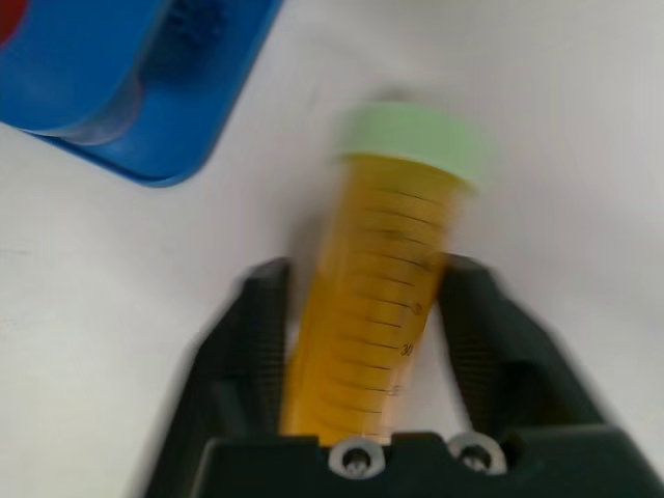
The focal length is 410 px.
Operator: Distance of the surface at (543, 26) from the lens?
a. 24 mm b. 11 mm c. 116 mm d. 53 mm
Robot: c
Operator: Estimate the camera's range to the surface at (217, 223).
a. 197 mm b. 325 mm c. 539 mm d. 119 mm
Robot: d
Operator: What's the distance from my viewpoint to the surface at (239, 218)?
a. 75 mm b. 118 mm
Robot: b
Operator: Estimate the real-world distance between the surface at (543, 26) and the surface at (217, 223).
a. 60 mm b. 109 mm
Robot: b
